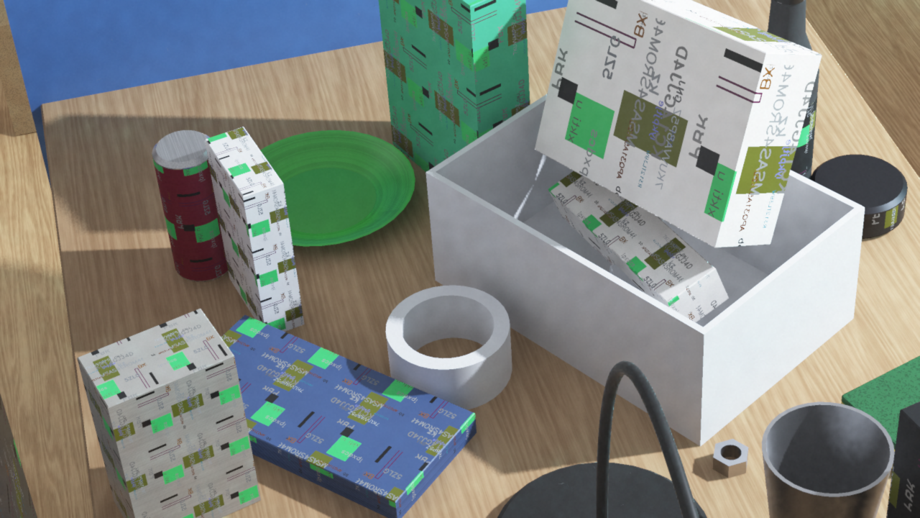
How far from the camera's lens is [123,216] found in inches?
69.51

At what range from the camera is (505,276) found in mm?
1584

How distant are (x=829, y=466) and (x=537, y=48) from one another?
26.63 inches

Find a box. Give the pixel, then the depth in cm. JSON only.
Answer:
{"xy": [255, 229], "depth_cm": 155.1}

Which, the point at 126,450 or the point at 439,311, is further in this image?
the point at 439,311

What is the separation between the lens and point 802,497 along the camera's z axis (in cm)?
131.3

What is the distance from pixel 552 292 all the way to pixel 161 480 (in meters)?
0.35

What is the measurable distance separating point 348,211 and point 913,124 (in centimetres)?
138.6

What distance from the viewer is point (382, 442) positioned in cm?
149.2

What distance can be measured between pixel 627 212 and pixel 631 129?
8.0 centimetres

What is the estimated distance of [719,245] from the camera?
147.9 cm

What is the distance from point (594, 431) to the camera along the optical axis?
152.0cm

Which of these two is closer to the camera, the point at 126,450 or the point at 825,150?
the point at 126,450

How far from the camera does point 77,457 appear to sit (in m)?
2.44

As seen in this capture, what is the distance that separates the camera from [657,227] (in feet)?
5.13

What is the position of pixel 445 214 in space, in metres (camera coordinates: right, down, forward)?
(-0.012, -0.038, 1.604)

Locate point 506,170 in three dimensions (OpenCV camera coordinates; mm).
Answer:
(41, -77, 1666)

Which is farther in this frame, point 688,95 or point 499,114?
point 499,114
